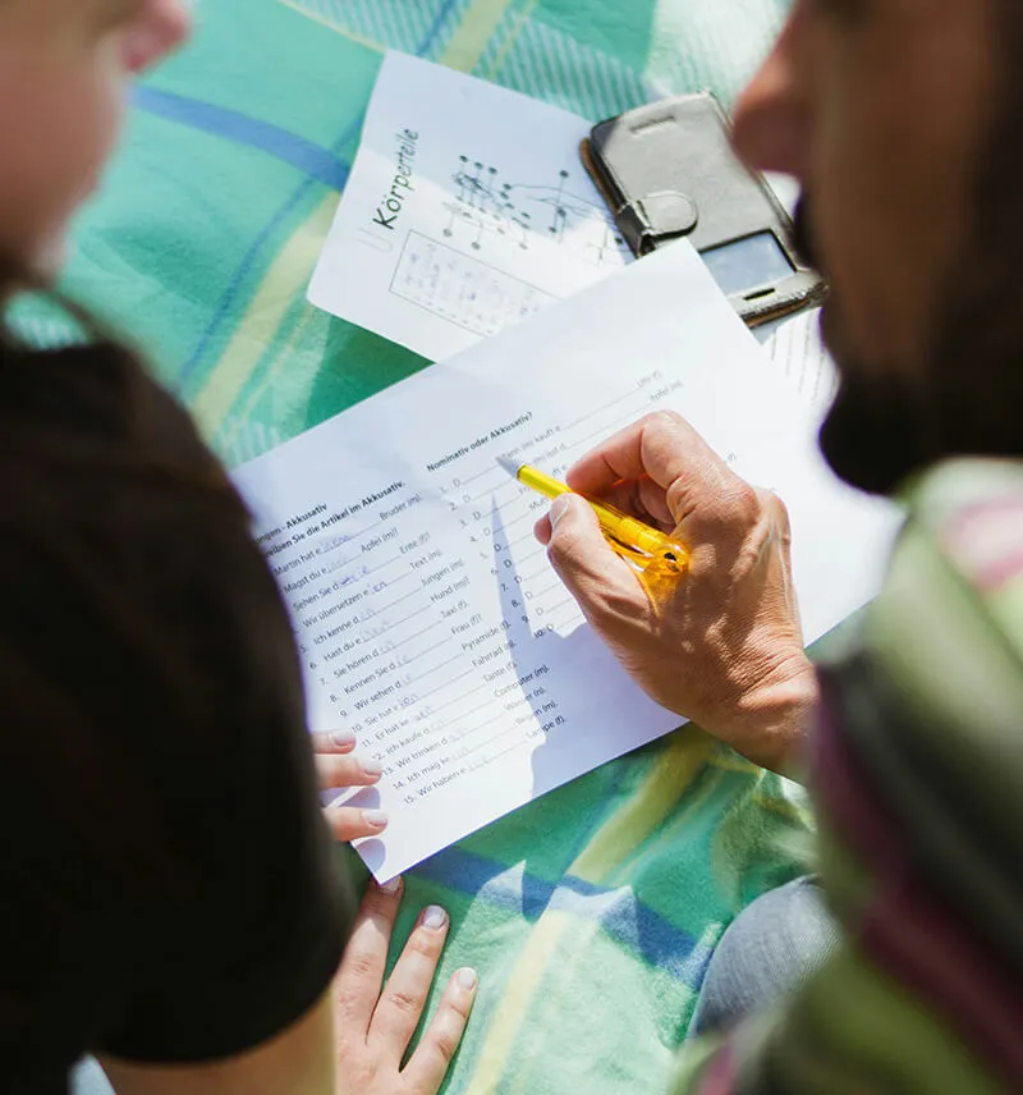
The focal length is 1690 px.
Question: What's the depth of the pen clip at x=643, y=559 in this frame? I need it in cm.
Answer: The distance between the lens and the pen clip at x=643, y=559 is 71.8 cm.

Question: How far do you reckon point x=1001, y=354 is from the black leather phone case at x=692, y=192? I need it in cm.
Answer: Between point x=1001, y=354 and the black leather phone case at x=692, y=192, the distance is 33.7 cm.

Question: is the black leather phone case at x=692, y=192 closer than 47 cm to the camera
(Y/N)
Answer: N

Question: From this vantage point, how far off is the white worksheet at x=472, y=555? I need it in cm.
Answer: The estimated depth of the white worksheet at x=472, y=555 from the camera is 74.4 cm.

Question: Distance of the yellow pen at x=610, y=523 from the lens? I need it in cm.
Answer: From where the picture was taken, the yellow pen at x=610, y=523 is about 72.3 cm away.

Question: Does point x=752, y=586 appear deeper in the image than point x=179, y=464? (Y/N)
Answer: Y

